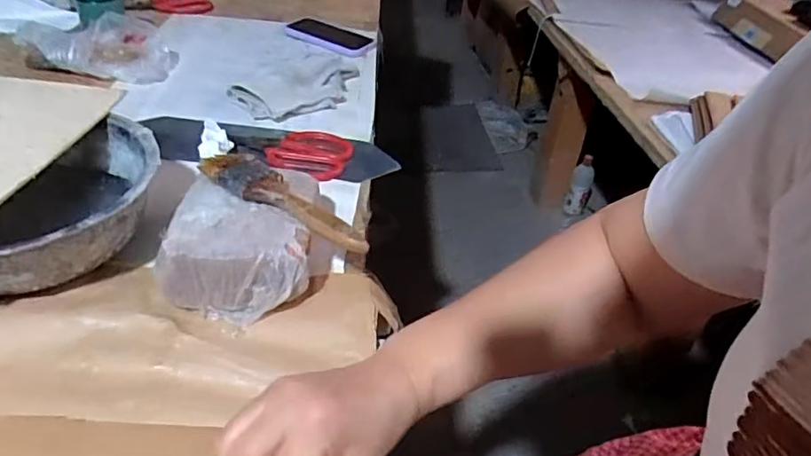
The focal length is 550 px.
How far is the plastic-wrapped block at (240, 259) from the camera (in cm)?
46.9
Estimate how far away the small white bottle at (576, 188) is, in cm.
166.9
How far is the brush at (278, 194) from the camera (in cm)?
47.1
